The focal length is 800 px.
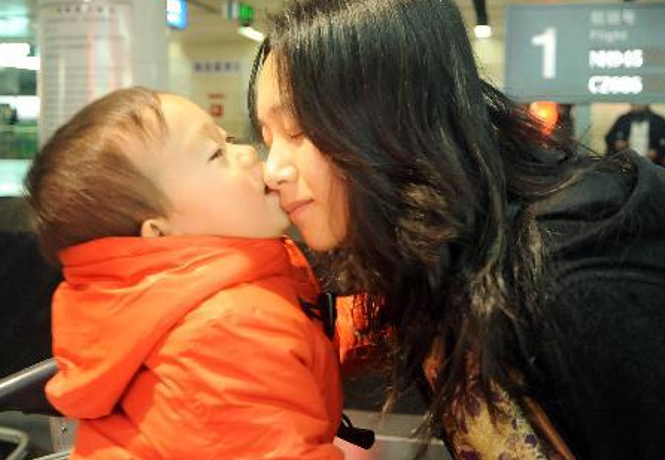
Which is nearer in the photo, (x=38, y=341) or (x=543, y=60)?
(x=38, y=341)

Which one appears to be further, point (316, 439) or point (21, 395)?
point (21, 395)

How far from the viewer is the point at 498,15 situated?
354 inches

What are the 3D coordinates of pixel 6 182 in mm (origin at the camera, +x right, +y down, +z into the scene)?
(-1229, -180, 3082)

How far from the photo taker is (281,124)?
766 millimetres

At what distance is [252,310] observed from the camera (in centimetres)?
85

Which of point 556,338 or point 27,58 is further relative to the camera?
point 27,58

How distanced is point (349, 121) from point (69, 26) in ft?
13.2

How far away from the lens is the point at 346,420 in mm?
1045

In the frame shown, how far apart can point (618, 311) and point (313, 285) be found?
49 cm

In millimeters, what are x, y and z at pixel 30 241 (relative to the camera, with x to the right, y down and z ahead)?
(-628, 25, 1698)

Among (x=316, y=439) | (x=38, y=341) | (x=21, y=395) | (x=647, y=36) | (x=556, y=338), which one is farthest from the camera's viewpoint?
(x=647, y=36)

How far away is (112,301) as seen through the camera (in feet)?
2.92

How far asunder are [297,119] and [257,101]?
10cm

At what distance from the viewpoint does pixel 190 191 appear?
3.16ft

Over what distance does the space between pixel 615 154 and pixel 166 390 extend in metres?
0.53

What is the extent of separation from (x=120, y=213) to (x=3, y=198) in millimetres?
1029

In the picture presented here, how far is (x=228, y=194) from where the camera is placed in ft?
3.19

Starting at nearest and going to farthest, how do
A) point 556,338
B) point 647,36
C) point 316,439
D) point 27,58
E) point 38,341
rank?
point 556,338 → point 316,439 → point 38,341 → point 647,36 → point 27,58

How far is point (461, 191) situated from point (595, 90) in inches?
115

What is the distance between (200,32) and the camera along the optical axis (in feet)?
37.0

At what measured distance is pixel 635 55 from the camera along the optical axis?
10.9ft

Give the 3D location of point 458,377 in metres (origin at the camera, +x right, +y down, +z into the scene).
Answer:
(0.11, 0.13, 0.71)
